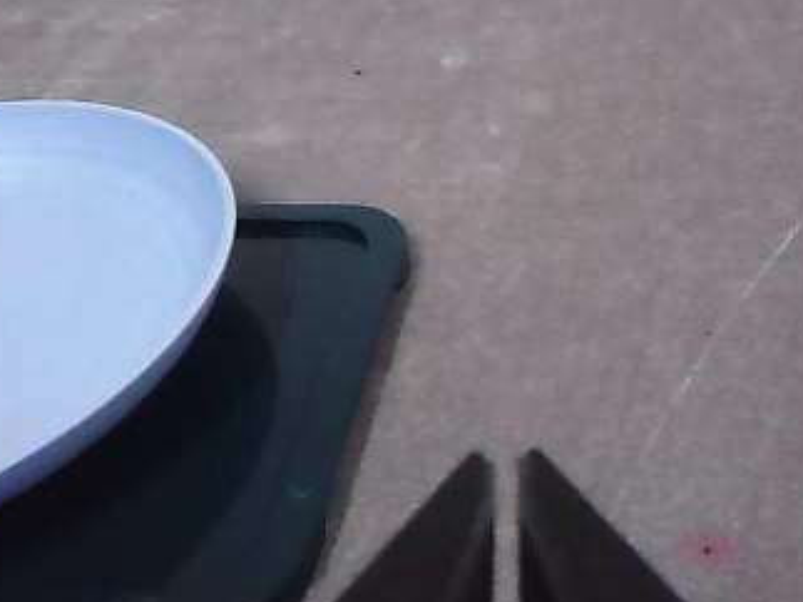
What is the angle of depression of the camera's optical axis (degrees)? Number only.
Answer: 38
